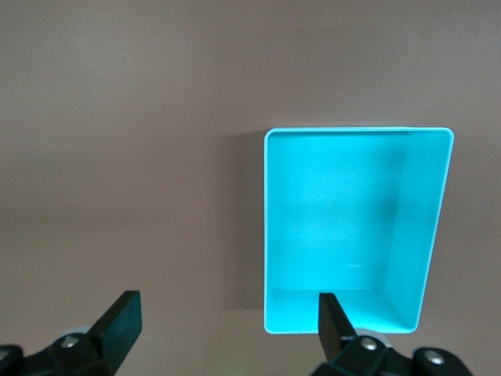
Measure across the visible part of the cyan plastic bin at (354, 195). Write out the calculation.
Physical size ≈ 26.1 cm
Opposite edges: (264, 230), (435, 230)
Apparent size = 435 - 264 = 171 px
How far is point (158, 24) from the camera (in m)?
0.444
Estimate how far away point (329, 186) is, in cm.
51.1
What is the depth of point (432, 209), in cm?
42.3
